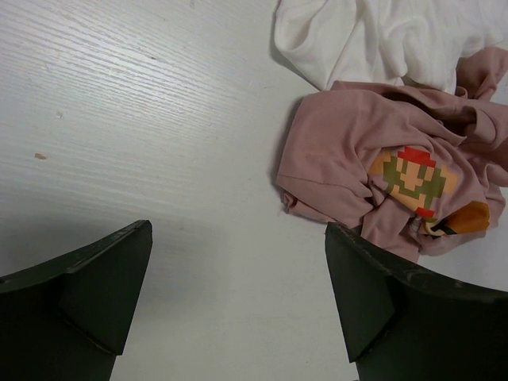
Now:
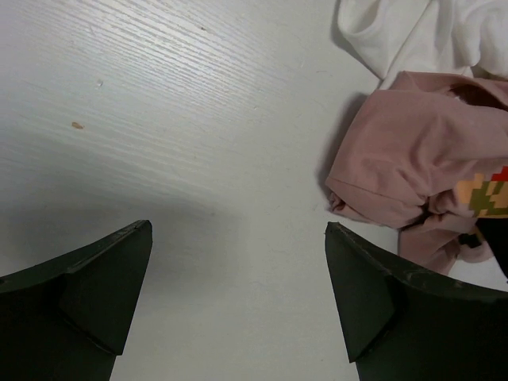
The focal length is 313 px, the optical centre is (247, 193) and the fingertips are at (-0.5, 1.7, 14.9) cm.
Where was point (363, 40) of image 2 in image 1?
[299, 56]
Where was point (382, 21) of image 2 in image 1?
[314, 39]
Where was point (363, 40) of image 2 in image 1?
[299, 56]
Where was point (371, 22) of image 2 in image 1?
[304, 39]
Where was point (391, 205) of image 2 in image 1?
[340, 194]
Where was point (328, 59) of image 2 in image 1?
[271, 75]
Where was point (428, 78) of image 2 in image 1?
[359, 85]
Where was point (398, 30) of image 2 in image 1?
[331, 47]
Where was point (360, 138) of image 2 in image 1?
[300, 135]
